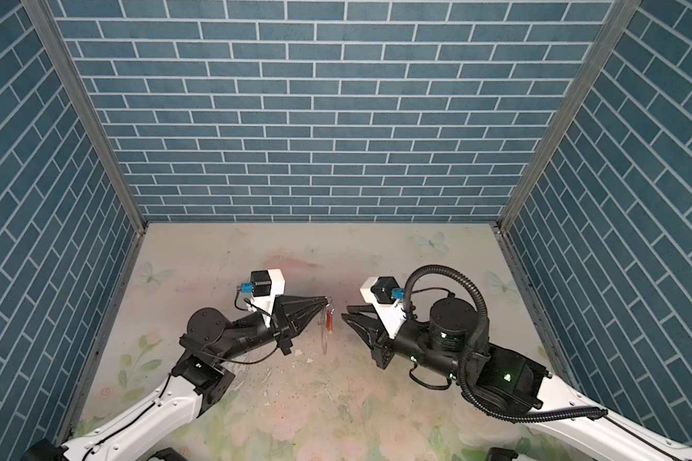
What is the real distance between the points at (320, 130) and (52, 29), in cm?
62.3
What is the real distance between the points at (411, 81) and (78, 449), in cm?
95.0
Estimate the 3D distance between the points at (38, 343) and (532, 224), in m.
1.30
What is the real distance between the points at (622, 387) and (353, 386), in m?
0.57
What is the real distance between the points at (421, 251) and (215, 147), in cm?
67.7
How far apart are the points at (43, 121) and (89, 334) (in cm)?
51.5
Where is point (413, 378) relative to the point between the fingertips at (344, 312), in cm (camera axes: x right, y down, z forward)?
9.7, 8.8, -7.7
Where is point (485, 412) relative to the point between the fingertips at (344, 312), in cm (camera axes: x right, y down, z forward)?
15.9, 10.0, -17.6
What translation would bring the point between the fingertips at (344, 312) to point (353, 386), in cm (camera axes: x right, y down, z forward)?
4.3, 20.9, 24.1
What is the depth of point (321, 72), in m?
0.90
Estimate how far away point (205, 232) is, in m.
1.22
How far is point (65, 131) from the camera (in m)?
0.90
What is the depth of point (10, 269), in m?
0.72
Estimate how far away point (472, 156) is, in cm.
108.2
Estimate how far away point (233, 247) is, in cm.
118.4
